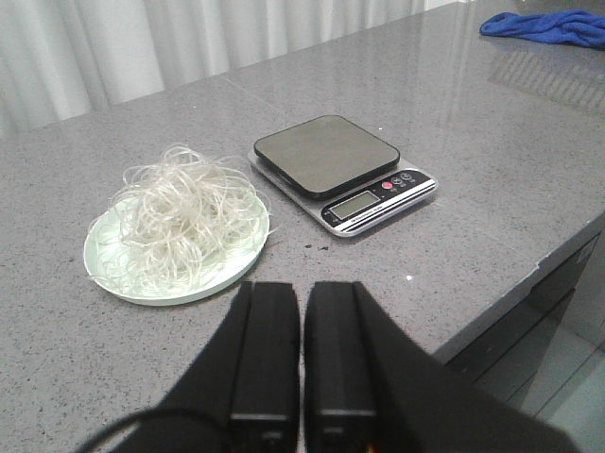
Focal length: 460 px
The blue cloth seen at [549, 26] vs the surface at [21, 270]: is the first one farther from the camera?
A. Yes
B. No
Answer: A
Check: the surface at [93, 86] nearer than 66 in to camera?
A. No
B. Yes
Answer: B
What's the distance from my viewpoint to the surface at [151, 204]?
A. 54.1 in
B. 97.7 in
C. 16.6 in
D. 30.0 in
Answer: C
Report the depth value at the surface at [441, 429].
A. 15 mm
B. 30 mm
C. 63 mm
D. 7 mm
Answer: C
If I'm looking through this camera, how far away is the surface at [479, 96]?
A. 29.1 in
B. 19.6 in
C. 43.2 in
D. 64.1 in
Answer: A
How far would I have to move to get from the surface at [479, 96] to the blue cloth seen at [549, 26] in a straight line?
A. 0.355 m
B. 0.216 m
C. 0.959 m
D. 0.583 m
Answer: A
